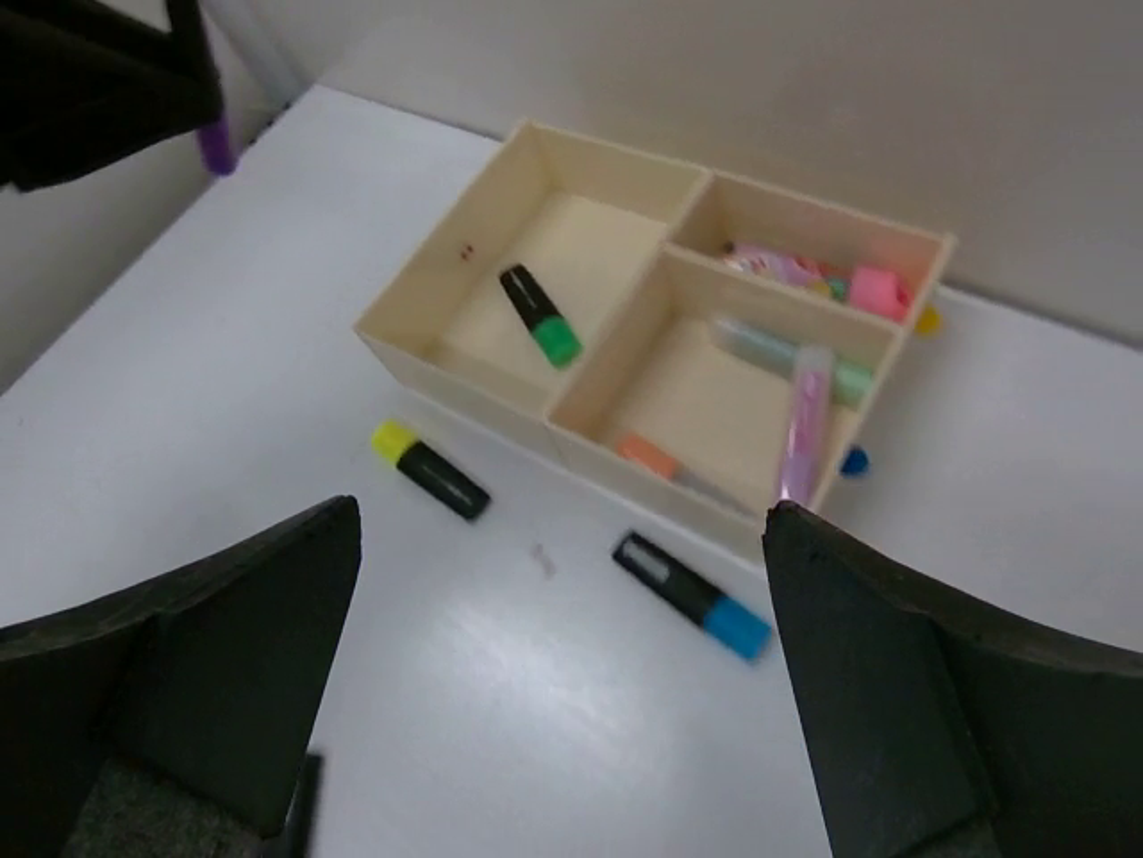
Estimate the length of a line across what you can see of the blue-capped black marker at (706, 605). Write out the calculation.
Actual size ≈ 10.5 cm
Endpoints: (618, 544), (763, 645)
Size in the image = √((763 − 618)² + (645 − 544)²) = 177 px
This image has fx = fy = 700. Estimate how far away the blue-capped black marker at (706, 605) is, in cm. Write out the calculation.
Depth = focal length × actual size / size in the image = 700 × 10.5 / 177 = 41.5 cm
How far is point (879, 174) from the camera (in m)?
0.448
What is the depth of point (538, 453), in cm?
49.5
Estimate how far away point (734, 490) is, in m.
0.451
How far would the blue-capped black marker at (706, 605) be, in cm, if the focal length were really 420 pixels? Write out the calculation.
Depth = focal length × actual size / size in the image = 420 × 10.5 / 177 = 24.9 cm
